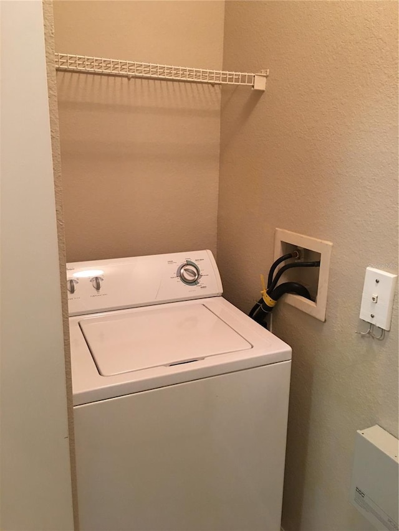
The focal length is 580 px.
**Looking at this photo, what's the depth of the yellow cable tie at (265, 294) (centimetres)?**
189 centimetres

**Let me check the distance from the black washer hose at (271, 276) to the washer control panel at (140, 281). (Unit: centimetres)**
44 centimetres

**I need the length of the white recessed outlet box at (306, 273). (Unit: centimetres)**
28 centimetres

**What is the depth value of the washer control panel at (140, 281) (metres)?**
1.95 metres

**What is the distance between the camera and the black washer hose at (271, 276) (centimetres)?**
189 centimetres

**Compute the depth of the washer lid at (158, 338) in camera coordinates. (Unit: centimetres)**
172 centimetres

